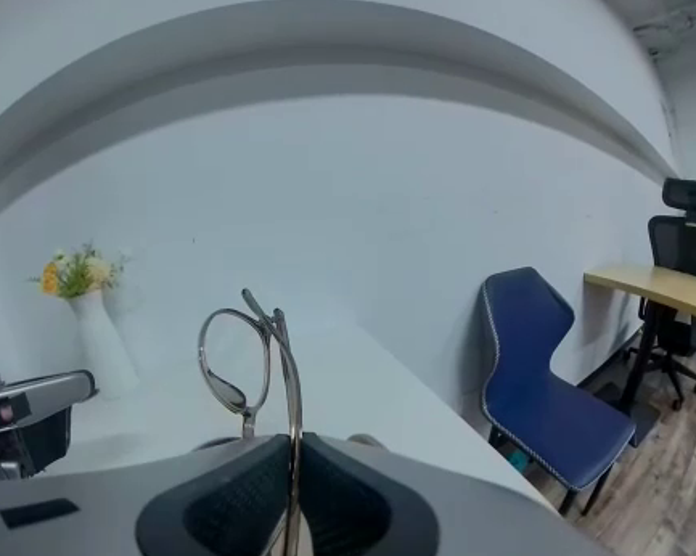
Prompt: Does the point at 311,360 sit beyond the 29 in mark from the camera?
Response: no

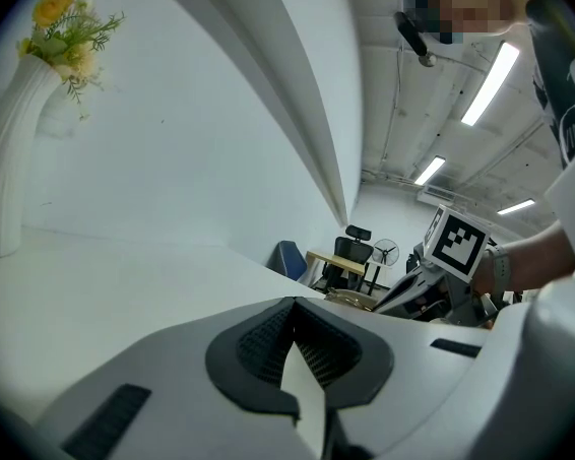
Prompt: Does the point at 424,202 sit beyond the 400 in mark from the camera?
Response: no

